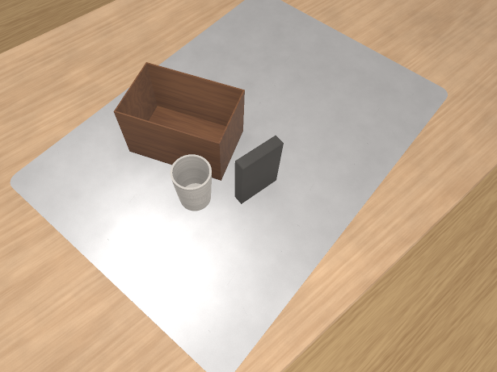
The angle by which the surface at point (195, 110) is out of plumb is 0°.
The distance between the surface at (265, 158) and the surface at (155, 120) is 19.4 cm.
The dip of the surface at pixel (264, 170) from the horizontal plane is 90°.
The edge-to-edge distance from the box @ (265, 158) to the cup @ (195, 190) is 2.6 cm.
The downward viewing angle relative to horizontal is 60°.
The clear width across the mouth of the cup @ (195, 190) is 4.1 cm.
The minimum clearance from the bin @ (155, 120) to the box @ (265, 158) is 2.9 cm.
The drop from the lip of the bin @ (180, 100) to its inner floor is 7.9 cm.
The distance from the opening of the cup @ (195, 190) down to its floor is 5.6 cm.
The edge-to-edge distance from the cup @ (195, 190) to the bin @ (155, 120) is 1.0 cm.
